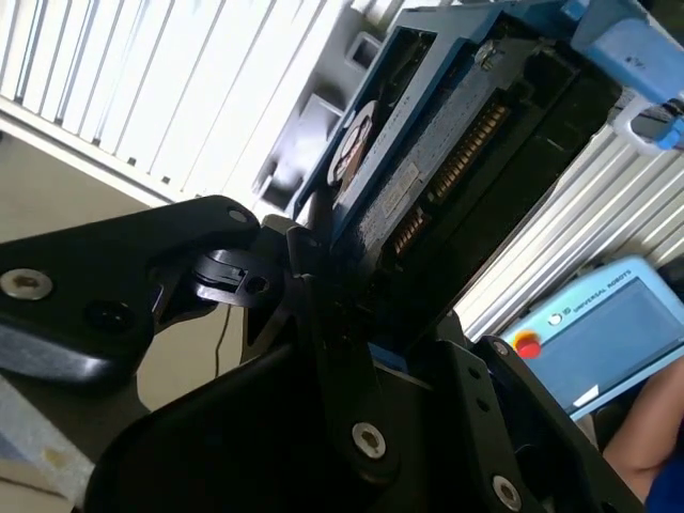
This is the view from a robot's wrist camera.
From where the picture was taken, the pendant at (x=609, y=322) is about 21.7 inches away.
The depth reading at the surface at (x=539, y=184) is 3.7 inches.
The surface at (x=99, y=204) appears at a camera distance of 55.0 inches.
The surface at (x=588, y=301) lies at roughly 20.8 inches from the camera.
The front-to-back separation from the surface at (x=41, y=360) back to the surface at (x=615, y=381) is 21.7 inches.
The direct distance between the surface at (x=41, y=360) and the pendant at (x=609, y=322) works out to 25.0 inches.
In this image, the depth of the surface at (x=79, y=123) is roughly 17.8 inches.
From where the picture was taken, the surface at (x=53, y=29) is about 16.0 inches away.
